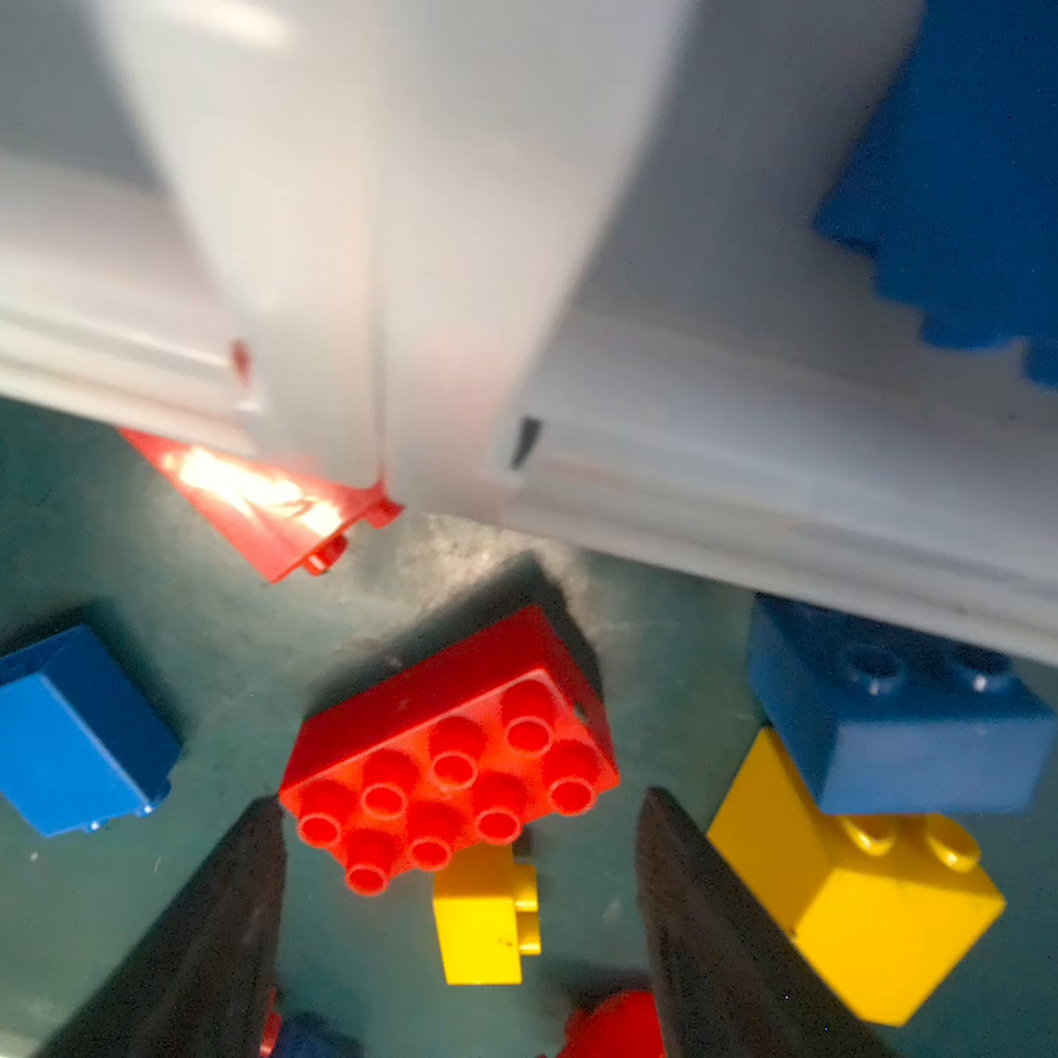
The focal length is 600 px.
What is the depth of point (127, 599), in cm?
13.0
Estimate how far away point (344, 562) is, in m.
0.124
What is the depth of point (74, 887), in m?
0.171
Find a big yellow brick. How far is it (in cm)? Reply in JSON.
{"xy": [853, 881], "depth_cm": 10.7}
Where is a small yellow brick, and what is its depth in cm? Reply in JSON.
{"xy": [485, 916], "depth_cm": 14.1}
